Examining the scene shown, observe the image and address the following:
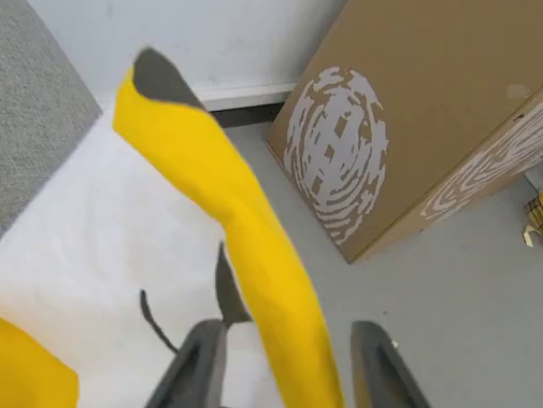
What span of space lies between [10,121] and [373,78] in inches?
18.51

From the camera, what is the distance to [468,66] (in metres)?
0.551

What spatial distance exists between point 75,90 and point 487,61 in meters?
0.411

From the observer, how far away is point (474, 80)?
55.1 cm

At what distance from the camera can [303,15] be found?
68.1cm

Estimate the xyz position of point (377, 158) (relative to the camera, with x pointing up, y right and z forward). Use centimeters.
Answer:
(5.2, 12.7, 64.8)

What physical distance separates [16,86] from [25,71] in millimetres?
12

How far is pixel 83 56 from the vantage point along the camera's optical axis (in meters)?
0.547

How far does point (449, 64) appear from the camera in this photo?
0.565 meters

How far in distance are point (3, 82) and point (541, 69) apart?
45.5 cm

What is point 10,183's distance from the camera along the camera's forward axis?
211mm

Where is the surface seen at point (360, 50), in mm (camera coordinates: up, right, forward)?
(169, 101, 636)

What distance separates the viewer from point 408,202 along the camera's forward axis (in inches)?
25.16

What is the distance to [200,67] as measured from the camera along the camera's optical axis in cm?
65.1

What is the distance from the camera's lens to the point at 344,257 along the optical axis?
733 millimetres

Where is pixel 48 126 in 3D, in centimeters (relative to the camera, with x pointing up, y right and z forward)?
(3.2, -9.5, 24.1)
